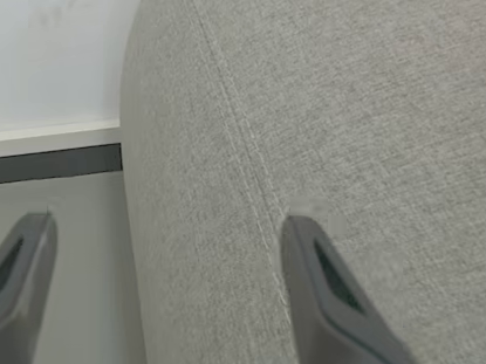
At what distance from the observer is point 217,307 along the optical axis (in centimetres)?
18.7

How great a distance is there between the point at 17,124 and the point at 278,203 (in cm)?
46.6

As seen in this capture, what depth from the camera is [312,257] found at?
0.09m

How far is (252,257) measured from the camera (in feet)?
0.60

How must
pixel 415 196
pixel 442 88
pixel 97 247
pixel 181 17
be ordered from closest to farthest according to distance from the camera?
pixel 415 196 < pixel 442 88 < pixel 181 17 < pixel 97 247

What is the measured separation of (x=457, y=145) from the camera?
0.18 metres

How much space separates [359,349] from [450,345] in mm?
78

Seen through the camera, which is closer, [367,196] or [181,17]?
[367,196]

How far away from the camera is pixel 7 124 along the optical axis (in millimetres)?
572

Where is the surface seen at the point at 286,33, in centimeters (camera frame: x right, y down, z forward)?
(1.6, -6.2, 24.0)

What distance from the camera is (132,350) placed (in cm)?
50.2

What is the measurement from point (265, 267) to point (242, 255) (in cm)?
1.2

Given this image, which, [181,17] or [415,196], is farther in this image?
[181,17]

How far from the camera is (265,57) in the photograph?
0.771ft

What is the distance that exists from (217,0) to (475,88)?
0.13 m

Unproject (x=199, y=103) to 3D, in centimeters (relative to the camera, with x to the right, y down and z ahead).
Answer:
(-2.0, -3.4, 24.3)

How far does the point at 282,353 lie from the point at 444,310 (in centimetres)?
4.4

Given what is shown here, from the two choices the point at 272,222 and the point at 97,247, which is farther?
the point at 97,247

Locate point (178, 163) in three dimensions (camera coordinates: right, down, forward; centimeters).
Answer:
(-2.9, -0.8, 24.0)

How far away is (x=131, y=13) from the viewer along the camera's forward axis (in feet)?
1.72

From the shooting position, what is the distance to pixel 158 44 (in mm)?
298

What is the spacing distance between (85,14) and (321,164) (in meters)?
0.40

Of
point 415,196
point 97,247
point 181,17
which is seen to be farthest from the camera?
point 97,247
